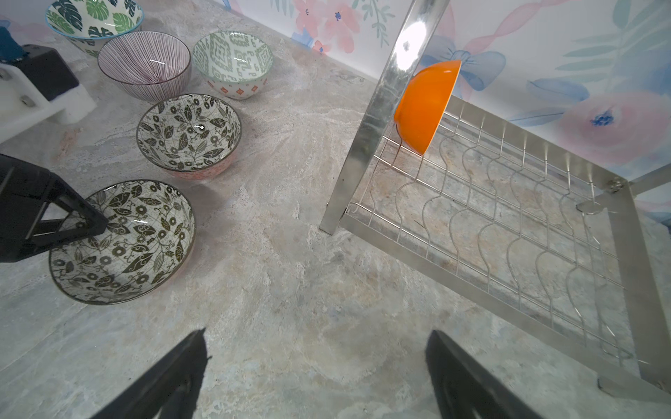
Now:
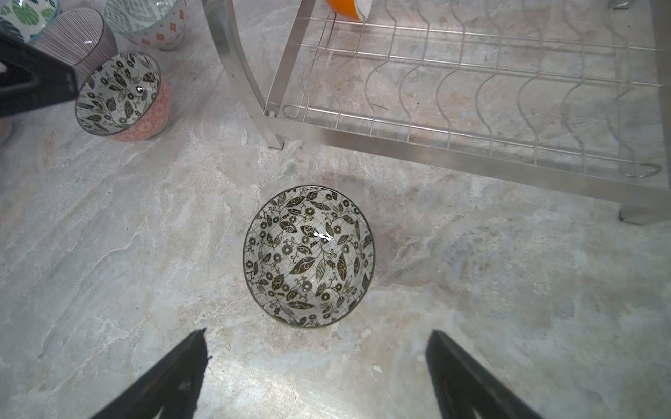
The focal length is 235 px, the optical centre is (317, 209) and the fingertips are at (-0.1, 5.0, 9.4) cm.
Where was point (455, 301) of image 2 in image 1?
out of view
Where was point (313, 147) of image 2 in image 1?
[361, 243]
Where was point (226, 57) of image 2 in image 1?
[357, 161]
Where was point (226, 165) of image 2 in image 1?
[274, 233]
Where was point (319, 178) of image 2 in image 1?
[364, 276]
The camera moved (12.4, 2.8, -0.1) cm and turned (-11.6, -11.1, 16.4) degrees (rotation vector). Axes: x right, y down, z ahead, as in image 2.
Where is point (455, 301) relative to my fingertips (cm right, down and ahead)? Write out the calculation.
Same point in image 1: out of view, so can't triangulate
Depth: about 23.3 cm
Right of the camera: about 13.8 cm
Down from the camera: about 8.6 cm
Offset = (right, down, depth) - fingertips = (13.8, 8.6, 23.3) - (-0.1, 5.0, 9.4) = (13.9, 3.6, 13.9) cm
Between the fingers? no
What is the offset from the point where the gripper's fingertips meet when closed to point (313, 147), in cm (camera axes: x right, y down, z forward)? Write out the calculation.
Same point in image 1: (361, 243)
Lens distortion: small
Corrected for the turn = (361, 243) rotated by (11.6, 11.1, -16.4) degrees = (411, 175)
Shift in x = 411 - 313 = 98 px
Pixels from centre = 411 - 317 = 94 px
Depth = (focal length * move right - pixels from centre * move ahead) / shift = (235 * 12.4 - 94 * (-0.1)) / 98 = (2914 - (-9.4)) / 98 = 2923.4 / 98 = 29.8 cm
Right of the camera: about -0.5 cm
Down from the camera: about -7.3 cm
Offset = (right, down, depth) - fingertips = (-0.5, -7.3, 29.8) - (-0.1, 5.0, 9.4) = (-0.4, -12.3, 20.4) cm
Between the fingers? no
